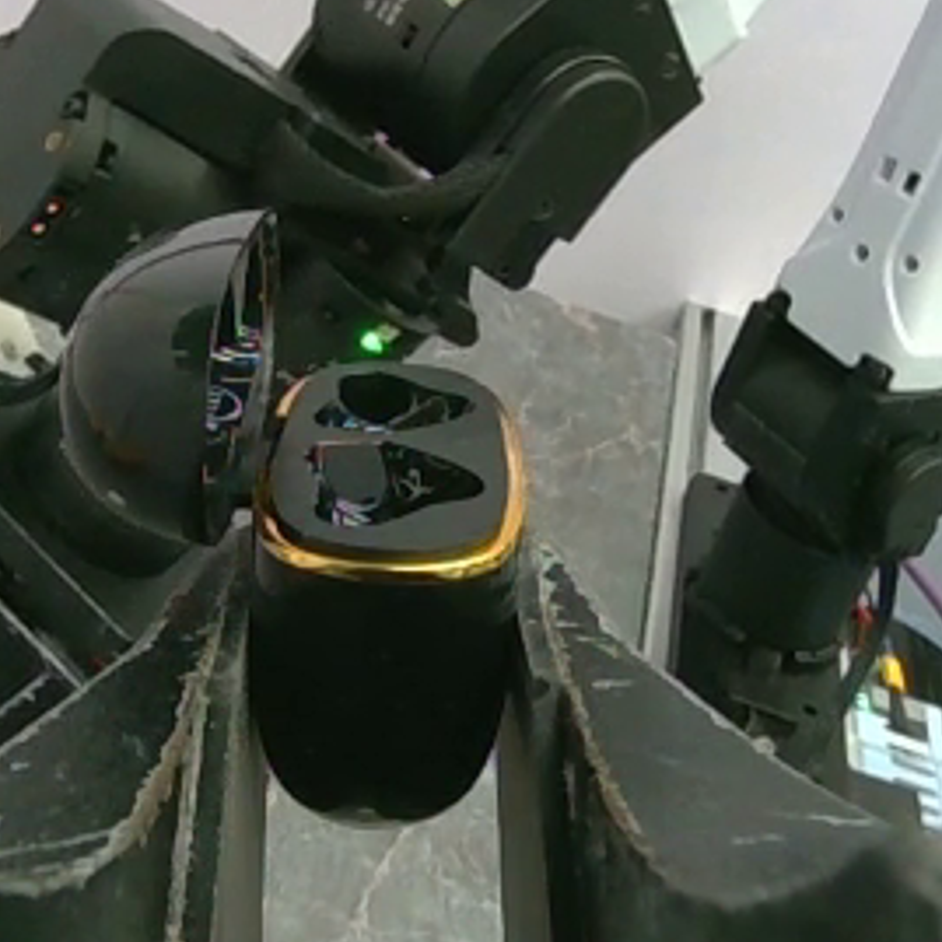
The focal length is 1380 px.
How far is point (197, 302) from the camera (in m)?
0.130
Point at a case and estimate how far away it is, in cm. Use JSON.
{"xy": [383, 597], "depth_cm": 12.0}
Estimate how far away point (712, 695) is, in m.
0.528
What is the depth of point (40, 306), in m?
0.273
